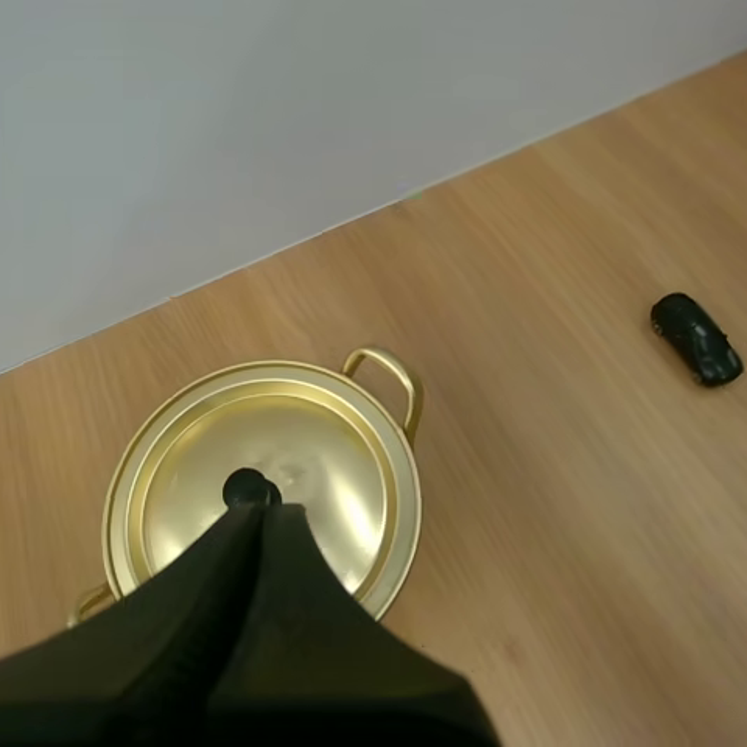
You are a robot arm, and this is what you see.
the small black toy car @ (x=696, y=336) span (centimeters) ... 6.7
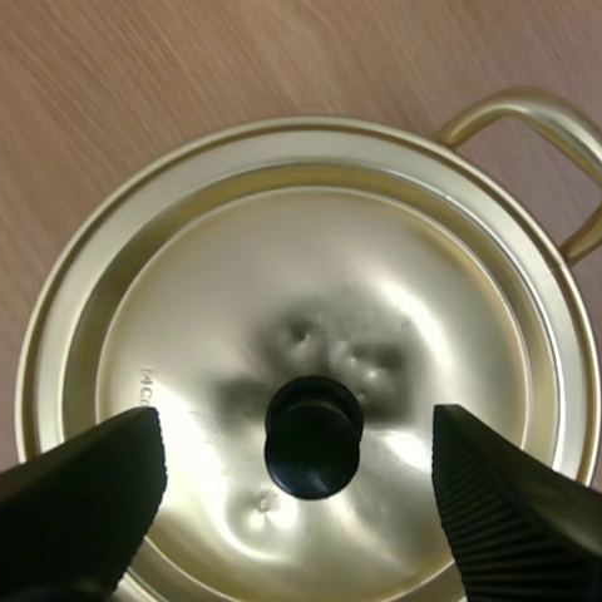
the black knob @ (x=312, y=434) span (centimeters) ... 3.3
